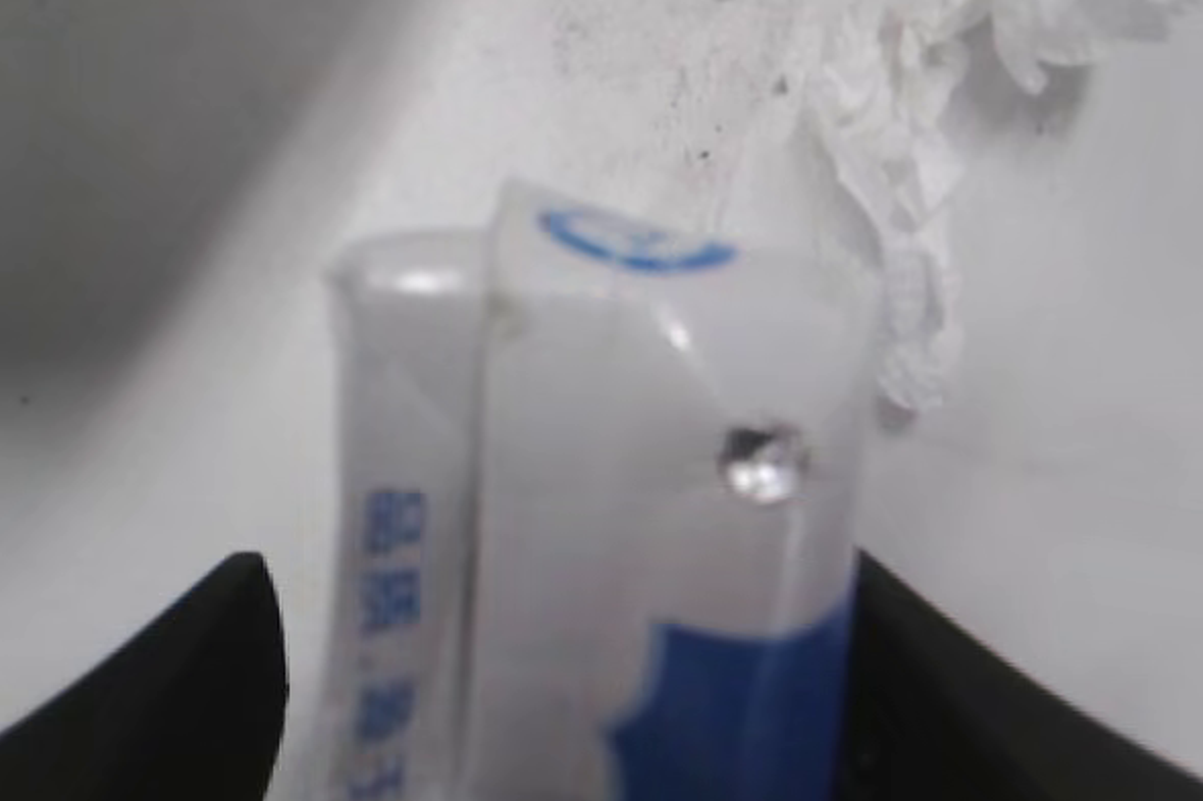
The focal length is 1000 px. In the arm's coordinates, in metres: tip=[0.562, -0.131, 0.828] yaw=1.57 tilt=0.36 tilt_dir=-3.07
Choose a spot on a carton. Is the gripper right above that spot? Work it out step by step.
Carton: at (612, 645)
Spot straight below the gripper: (545, 633)
Gap right in the image ≈ 0.004 m
Gap up in the image ≈ 0.015 m
Image right, in the arm's axes = (cos(yaw), sin(yaw)) = (cos(1.57), sin(1.57)) = (0.001, 1.000)
Image up, in the arm's axes = (-sin(yaw), cos(yaw)) = (-1.000, 0.001)
Move = gap right × image right + gap up × image up = 0.004 × (0.001, 1.000) + 0.015 × (-1.000, 0.001) = (-0.015, 0.004) m
Goal = tip + move = (0.562, -0.131) + (-0.015, 0.004) = (0.547, -0.127) m
Distance to move = √((-0.015)² + 0.004²) = 0.016 m
Lined up (within 0.02 m)? 0.016 < 0.02, so yes
